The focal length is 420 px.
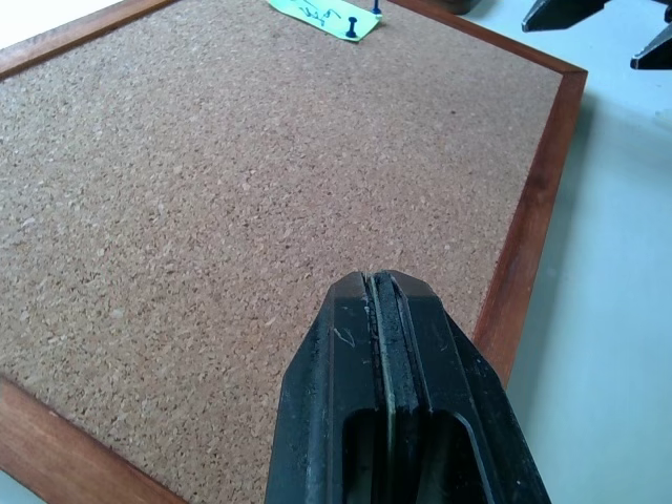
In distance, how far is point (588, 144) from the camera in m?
0.248

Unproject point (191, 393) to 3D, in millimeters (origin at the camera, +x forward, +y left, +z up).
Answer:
(131, 46, -44)

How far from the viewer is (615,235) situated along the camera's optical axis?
7.92 inches

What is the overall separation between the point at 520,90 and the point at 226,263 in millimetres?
239

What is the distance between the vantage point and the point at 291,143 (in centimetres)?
21.6

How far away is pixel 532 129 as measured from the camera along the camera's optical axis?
25.8cm

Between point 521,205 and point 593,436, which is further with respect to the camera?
point 521,205

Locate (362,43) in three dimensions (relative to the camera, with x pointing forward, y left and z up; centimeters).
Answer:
(28.9, -1.9, 14.9)

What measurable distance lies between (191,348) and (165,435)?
2.9 centimetres

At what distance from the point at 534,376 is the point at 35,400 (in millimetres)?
167

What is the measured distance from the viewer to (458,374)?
62mm

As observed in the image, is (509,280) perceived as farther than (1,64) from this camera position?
No

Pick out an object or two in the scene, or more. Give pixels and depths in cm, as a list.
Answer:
- green note [320,16]: 30.1 cm

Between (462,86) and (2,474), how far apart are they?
11.64 inches

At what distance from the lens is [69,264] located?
0.153 m

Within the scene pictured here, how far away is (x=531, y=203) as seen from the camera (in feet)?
0.688

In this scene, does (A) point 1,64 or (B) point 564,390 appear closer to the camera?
(B) point 564,390

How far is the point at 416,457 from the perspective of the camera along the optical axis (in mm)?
61
